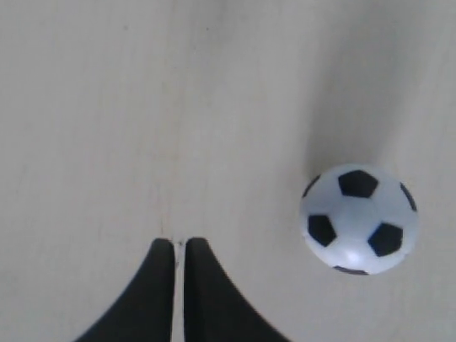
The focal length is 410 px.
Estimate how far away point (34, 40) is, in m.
0.14
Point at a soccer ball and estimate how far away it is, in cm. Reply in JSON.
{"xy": [359, 216], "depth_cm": 12.2}
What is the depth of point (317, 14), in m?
0.14
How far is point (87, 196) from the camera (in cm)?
14.5
